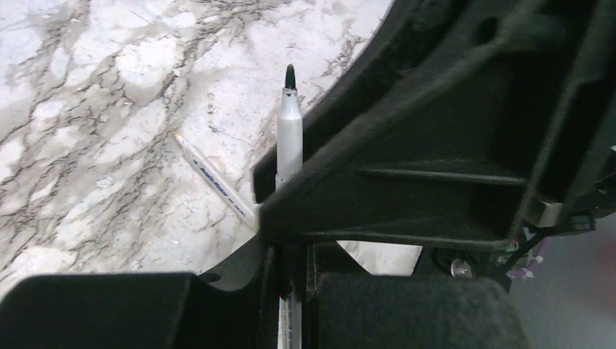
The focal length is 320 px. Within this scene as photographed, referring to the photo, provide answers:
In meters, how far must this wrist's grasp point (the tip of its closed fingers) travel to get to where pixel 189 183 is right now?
0.15

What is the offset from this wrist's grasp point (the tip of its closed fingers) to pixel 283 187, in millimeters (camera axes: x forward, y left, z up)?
(-56, 1, 16)

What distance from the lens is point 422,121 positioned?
89mm

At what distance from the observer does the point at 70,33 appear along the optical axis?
0.878ft

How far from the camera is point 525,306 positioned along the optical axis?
37.9 centimetres

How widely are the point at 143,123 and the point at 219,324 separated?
0.27 metres

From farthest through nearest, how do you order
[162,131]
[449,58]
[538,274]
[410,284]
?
[538,274] → [162,131] → [449,58] → [410,284]

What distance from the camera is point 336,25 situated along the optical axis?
1.351 feet

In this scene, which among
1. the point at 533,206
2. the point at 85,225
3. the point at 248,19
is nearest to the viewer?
the point at 533,206

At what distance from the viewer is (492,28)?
7.6cm

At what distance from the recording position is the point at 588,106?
8.9 centimetres

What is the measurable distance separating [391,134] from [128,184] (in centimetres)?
23.1

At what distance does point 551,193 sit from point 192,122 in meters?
0.27

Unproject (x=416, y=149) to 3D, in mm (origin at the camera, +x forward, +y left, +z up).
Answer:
(92, -31, 9)

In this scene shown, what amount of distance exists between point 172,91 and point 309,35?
184 millimetres

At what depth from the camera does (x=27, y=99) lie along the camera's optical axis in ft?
0.78

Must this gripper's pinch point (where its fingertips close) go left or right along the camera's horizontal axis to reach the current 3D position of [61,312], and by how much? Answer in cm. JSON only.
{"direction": "left", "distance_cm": 1.8}

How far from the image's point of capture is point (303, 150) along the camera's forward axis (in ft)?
0.37

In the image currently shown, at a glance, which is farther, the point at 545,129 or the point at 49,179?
the point at 49,179

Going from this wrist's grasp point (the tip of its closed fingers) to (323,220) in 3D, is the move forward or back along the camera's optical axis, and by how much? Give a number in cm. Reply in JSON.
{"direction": "back", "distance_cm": 5.4}

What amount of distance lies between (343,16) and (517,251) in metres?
0.38

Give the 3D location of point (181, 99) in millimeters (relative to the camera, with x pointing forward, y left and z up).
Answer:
(289, 120, 72)

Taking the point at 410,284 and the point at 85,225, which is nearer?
the point at 410,284

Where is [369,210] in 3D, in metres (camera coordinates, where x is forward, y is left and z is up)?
(0.098, -0.018, -0.010)

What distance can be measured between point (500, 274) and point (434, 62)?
0.38 metres

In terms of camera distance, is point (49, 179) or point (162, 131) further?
point (162, 131)

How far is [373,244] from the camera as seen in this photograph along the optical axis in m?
0.32
